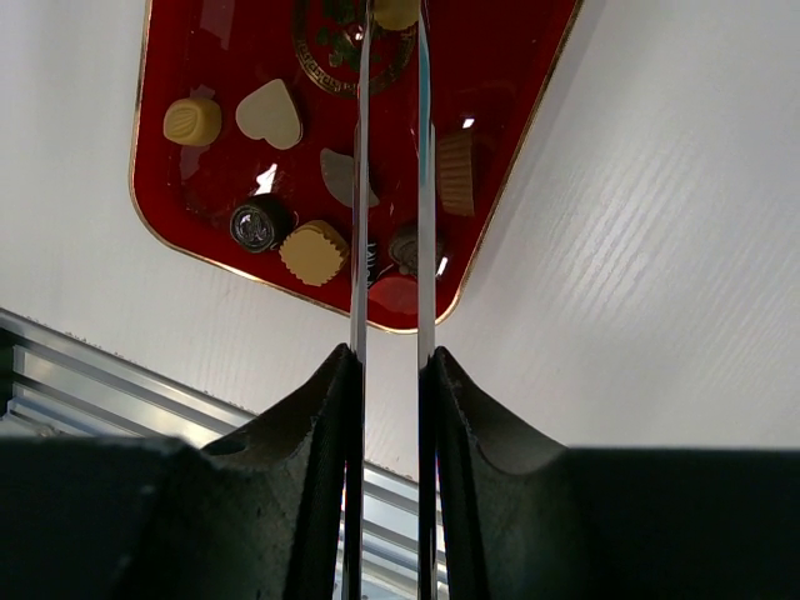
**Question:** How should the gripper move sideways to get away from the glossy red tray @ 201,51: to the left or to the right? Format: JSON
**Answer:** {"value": "right"}

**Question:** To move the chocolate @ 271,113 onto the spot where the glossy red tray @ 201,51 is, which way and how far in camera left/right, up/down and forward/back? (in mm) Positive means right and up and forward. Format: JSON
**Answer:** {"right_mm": -35, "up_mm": 32, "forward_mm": 8}

